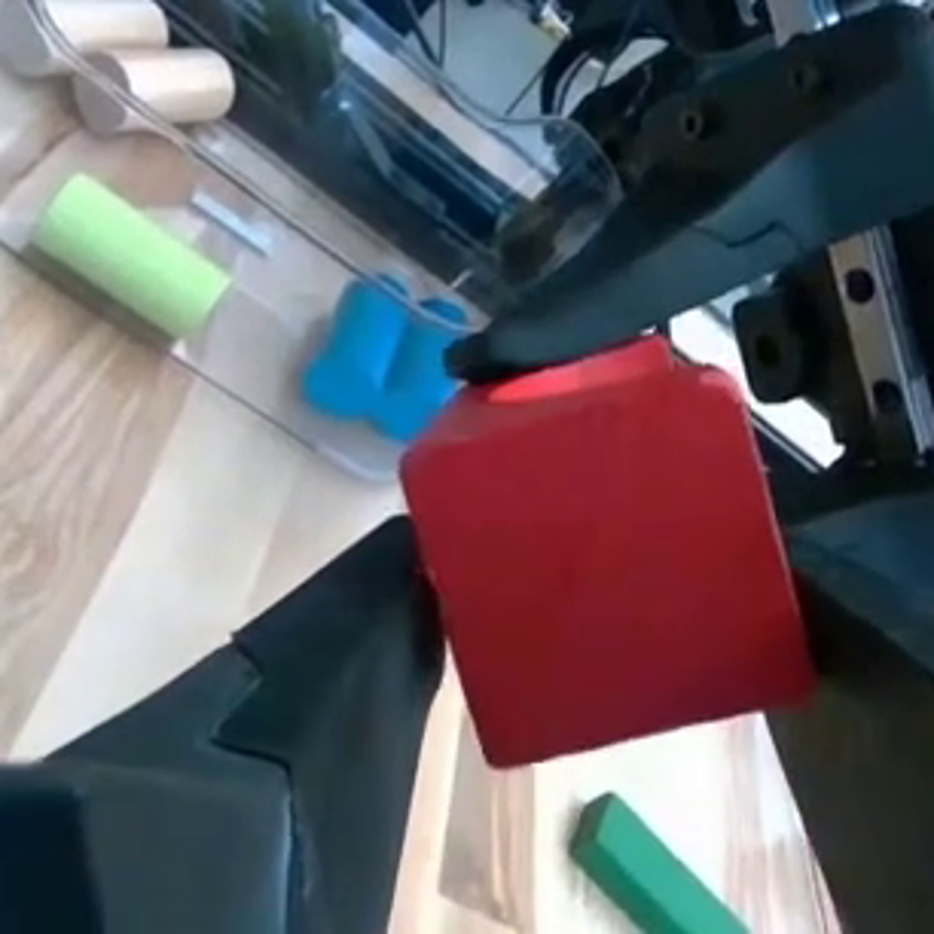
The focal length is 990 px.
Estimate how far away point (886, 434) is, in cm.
17.2
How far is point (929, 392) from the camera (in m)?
0.170
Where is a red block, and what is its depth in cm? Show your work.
Position in the image: (581, 474)
Edges: (439, 596), (769, 507)
Span in pixels = √((769 − 439)² + (596 − 507)²) = 342 px
True span ≈ 3.0 cm
Distance from the camera = focal length × true span ÷ span in pixels = 990 × 3.0 ÷ 342 = 8.7 cm
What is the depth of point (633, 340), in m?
0.137
